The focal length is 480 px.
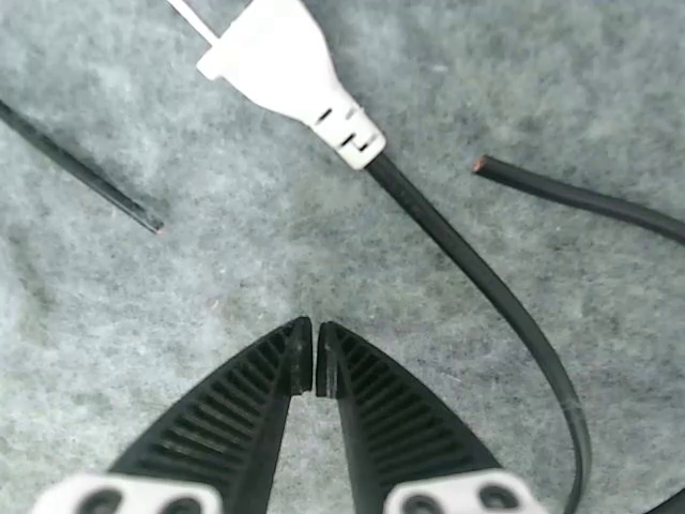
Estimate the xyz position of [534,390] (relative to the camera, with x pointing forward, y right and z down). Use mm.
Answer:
(131, 49, 36)

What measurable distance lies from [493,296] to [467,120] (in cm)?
4.2

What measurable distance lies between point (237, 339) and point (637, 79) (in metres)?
0.11

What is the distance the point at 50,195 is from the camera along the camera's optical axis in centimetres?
11.3

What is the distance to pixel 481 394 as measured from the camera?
13.1 cm

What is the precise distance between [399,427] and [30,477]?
122 mm

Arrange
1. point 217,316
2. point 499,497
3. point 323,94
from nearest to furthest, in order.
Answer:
point 499,497
point 323,94
point 217,316

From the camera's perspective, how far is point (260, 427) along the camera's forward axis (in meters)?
0.09

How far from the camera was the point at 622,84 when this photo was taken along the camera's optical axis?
0.335ft

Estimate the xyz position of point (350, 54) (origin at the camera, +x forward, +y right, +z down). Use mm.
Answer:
(101, -1, -43)

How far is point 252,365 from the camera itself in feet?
0.34

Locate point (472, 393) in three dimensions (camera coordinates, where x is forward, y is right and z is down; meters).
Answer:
(0.131, 0.032, 0.037)

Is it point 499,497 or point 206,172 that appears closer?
point 499,497

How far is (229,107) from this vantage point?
0.11 metres

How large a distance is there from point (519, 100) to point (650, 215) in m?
0.04

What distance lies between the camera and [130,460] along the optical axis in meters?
0.08

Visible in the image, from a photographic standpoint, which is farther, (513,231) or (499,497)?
(513,231)

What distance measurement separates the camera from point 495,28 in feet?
0.33

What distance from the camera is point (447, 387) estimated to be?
0.429ft

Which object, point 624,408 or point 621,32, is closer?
point 621,32

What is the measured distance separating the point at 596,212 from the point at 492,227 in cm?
2.3

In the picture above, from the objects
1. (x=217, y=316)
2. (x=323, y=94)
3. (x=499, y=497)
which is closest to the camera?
(x=499, y=497)
